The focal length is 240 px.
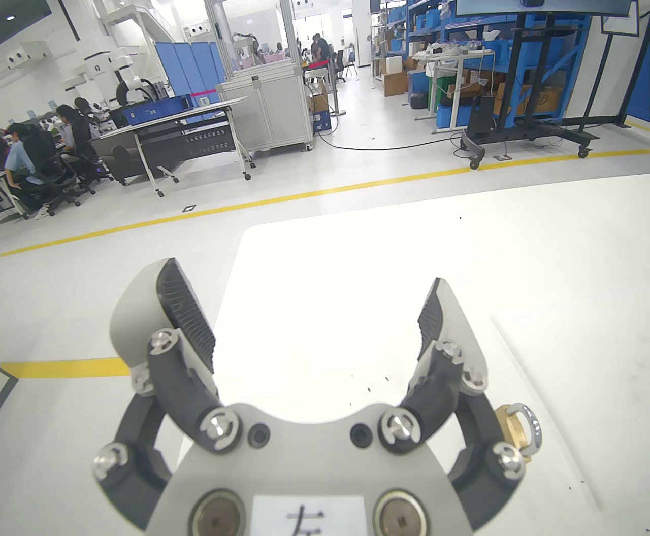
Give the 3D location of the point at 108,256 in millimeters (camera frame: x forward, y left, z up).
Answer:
(1984, 1758, 102)

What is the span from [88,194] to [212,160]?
75.86 inches

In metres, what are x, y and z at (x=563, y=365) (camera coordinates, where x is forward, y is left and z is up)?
(0.242, -0.268, -0.104)

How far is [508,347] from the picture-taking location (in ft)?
0.876

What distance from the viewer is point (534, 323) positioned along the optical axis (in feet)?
0.918

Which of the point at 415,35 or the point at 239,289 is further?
the point at 415,35

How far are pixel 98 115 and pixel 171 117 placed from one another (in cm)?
182.5

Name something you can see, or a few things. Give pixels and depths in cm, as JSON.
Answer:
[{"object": "padlock", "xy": [518, 431], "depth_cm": 18.1}]

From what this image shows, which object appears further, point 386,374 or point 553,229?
point 553,229

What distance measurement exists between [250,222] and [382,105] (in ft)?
11.047

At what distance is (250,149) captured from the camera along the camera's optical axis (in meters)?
2.874

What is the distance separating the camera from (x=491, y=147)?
2.170 meters

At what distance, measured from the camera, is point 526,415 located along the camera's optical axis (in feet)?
0.565

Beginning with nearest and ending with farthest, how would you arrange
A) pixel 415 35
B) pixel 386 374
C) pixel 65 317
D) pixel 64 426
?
pixel 386 374
pixel 64 426
pixel 65 317
pixel 415 35

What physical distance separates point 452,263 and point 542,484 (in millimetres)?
268

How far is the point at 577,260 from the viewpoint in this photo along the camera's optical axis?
1.076 feet

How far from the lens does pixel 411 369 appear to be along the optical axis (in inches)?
10.69

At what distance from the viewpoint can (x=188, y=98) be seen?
88.66 inches
